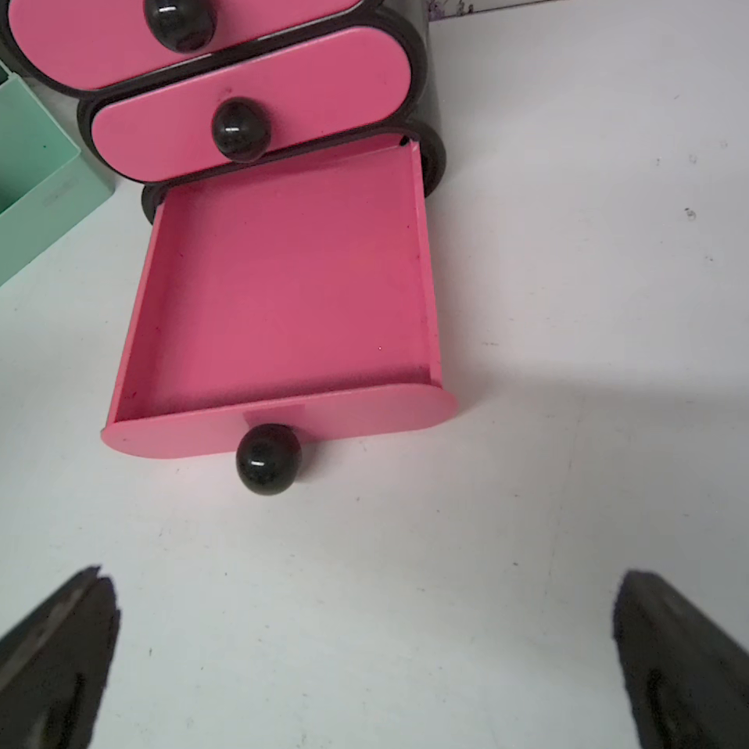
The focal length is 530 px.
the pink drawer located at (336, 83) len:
18.8 cm
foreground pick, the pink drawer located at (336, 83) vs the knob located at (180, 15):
the knob
